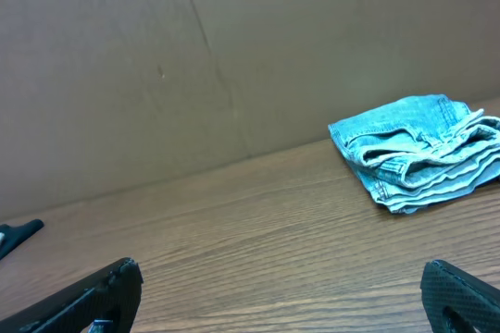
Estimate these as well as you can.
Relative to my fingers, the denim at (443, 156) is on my right.
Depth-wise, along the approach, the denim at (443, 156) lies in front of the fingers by 269 millimetres.
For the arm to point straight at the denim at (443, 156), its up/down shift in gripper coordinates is 72 millimetres down.
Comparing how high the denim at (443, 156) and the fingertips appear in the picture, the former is higher.
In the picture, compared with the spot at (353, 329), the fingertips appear higher.
